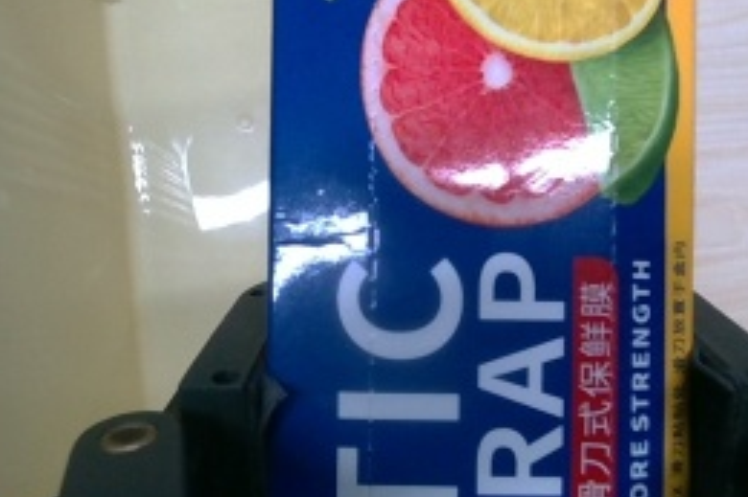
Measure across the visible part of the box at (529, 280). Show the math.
Actual size ~ 5.3 cm
Edge pixels: (272, 277), (690, 283)
Apparent size = sqrt((690 - 272)**2 + (283 - 277)**2) = 418 px
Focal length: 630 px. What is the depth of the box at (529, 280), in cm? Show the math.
Depth = focal length * actual size / apparent size = 630 * 5.3 / 418 = 8.0 cm
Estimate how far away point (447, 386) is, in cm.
7.8
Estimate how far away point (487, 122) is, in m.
0.079
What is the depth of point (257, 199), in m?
0.346
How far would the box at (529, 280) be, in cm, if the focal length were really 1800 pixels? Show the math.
Depth = focal length * actual size / apparent size = 1800 * 5.3 / 418 = 22.8 cm
